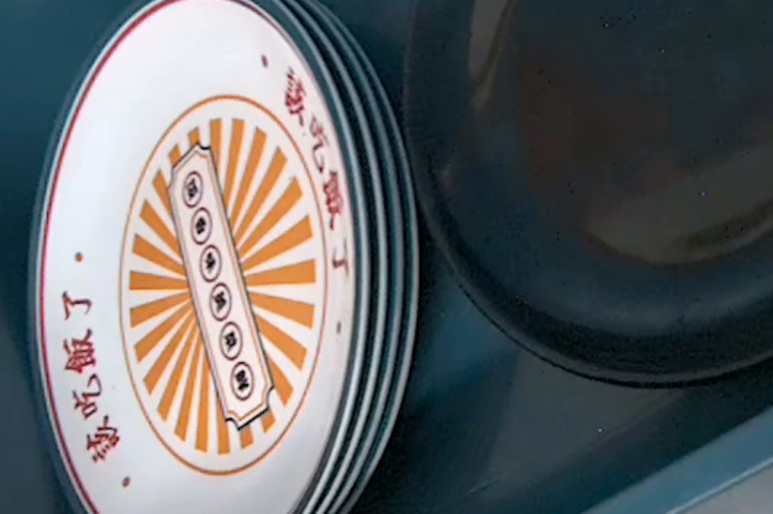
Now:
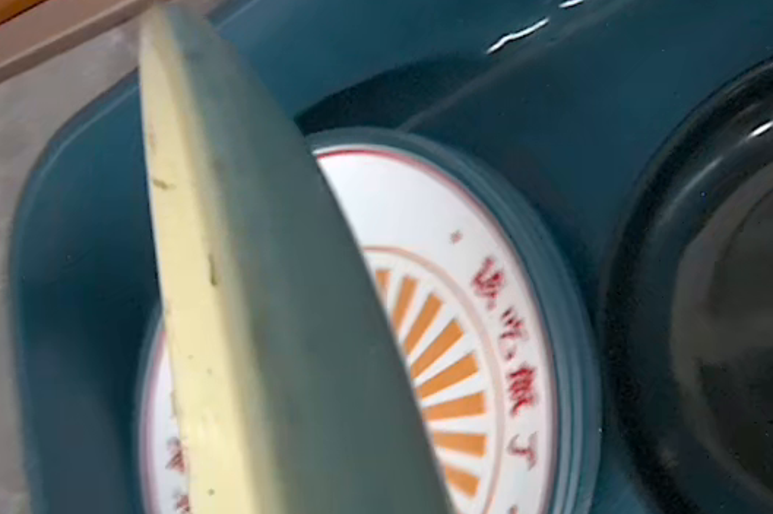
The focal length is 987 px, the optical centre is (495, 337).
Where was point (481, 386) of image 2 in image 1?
[306, 209]
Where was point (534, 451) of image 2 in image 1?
[348, 259]
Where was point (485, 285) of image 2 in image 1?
[293, 101]
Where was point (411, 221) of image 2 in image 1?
[229, 60]
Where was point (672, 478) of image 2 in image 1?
[491, 264]
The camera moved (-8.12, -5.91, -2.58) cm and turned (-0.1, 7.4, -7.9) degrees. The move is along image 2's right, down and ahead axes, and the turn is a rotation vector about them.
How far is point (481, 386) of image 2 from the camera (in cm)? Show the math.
In image 1: (306, 209)
Lens distortion: small, but non-square pixels can throw off triangulation
Depth ≈ 30.1 cm
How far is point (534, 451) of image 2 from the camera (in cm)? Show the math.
In image 1: (348, 259)
Lens distortion: small
Corrected for the turn = (348, 259) rotated by (0.1, -7.4, 7.9) degrees = (228, 226)
Parallax in x = 228 − 534 = -306 px
Pixels from centre = 228 − 495 = -267 px
Depth = (focal length × move right − pixels from centre × move ahead) ÷ parallax = (987 × (-8.12) − (-267) × (-2.58)) ÷ (-306) = (-8014.44 − 688.86) ÷ (-306) = -8703.3 ÷ (-306) = 28.4 cm
